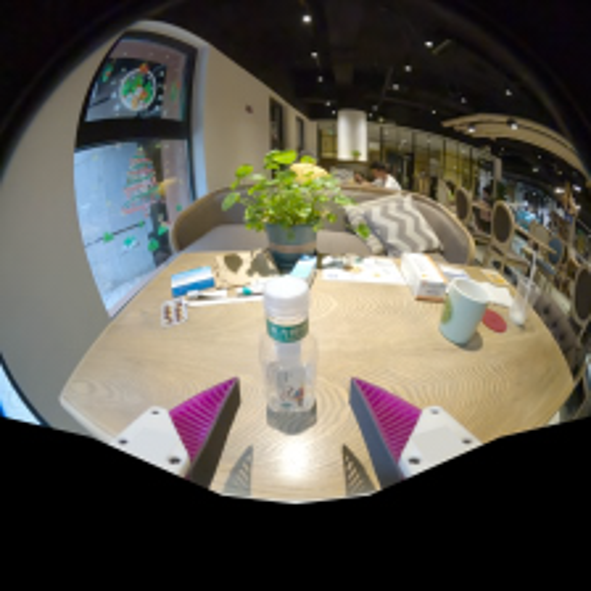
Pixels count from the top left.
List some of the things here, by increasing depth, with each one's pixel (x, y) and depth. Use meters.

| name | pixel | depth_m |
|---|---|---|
| clear plastic bottle | [286, 349] | 0.208 |
| light green cup | [465, 304] | 0.300 |
| white tissue box | [420, 273] | 0.457 |
| blue and white box | [199, 278] | 0.487 |
| potted green plant | [294, 199] | 0.489 |
| blue and white box | [307, 265] | 0.504 |
| gray chevron pillow | [399, 225] | 1.194 |
| gray sofa | [204, 225] | 1.461 |
| wooden chair | [465, 212] | 2.180 |

